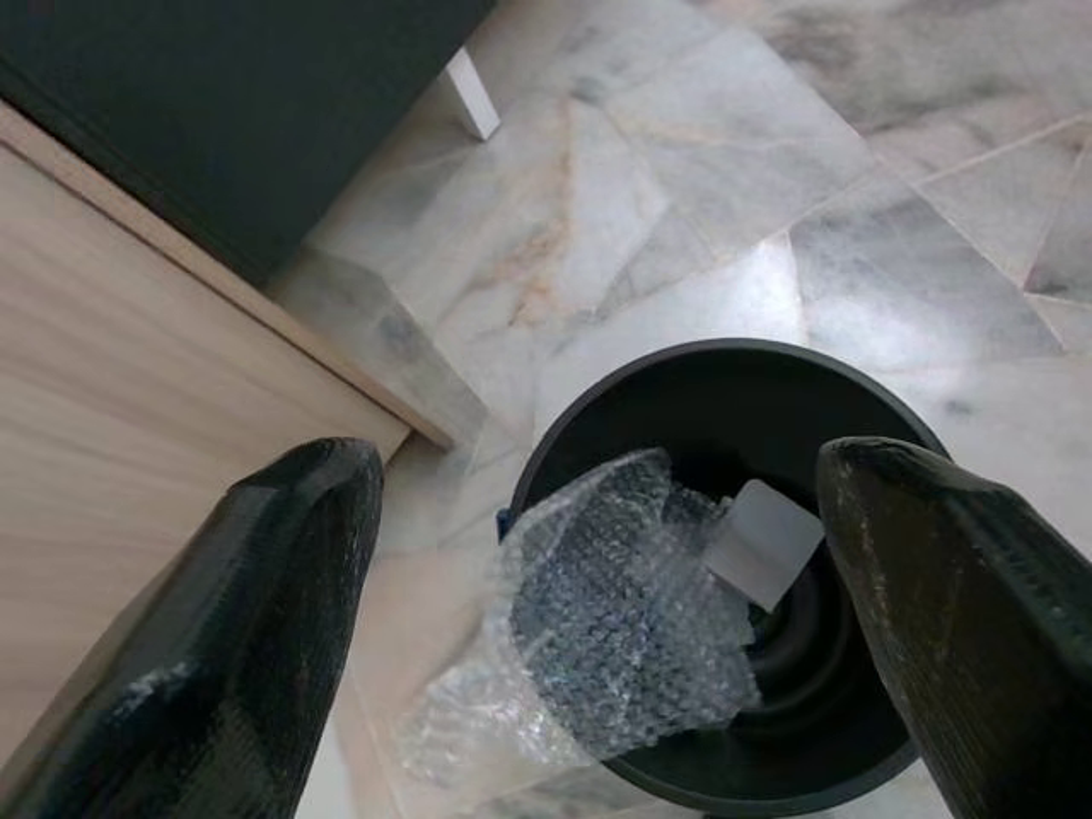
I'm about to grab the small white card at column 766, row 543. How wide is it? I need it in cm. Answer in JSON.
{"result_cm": 8.7}
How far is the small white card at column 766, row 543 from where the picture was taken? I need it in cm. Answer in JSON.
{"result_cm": 65.9}
